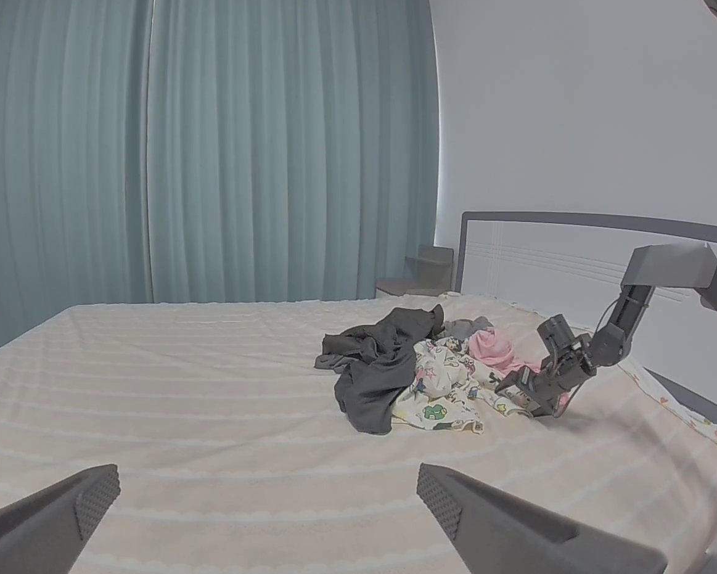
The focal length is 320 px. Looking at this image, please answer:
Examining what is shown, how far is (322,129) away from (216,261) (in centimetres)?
93.2

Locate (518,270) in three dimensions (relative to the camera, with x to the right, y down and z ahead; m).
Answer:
(0.695, -0.074, 1.376)

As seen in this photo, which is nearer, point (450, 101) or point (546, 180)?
point (546, 180)

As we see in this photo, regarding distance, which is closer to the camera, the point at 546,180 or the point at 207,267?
the point at 546,180

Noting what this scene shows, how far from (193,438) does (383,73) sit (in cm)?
206.0

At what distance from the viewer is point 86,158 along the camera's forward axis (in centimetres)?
122.5

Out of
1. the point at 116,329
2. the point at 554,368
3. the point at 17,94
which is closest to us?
the point at 554,368

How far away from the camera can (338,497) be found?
0.38m

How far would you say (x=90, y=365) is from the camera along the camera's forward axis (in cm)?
60.4

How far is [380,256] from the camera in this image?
2007 millimetres

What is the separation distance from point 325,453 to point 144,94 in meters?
1.85

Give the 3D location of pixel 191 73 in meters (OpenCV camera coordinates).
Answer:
(-0.805, -1.169, 1.357)

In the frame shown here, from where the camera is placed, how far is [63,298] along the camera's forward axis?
1.30 metres

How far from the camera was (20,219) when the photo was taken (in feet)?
3.70

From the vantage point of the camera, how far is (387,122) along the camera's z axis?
1826 mm

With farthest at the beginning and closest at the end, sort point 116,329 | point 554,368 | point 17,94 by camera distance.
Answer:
point 17,94, point 116,329, point 554,368

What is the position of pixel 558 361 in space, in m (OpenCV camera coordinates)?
(0.370, 0.126, 0.550)

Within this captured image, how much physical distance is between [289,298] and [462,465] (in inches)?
56.97

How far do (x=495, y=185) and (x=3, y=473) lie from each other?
190.0 cm

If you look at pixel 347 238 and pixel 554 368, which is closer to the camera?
pixel 554 368

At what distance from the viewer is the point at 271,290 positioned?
1729mm

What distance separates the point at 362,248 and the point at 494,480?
158.9 cm

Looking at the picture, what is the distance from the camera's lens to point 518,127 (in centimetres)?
133.9
